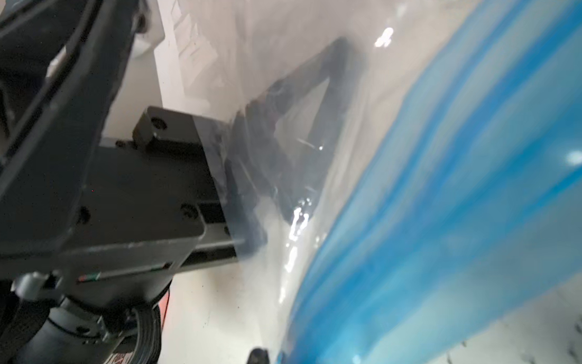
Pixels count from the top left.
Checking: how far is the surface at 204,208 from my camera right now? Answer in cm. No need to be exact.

15 centimeters.

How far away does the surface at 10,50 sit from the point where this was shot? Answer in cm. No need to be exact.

9 centimeters.

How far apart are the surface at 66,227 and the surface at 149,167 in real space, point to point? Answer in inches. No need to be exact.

2 inches.

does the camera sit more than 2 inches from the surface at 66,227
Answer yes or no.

Yes.

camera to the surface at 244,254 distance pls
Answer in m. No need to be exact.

0.16 meters.

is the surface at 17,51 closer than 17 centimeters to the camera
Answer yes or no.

Yes.

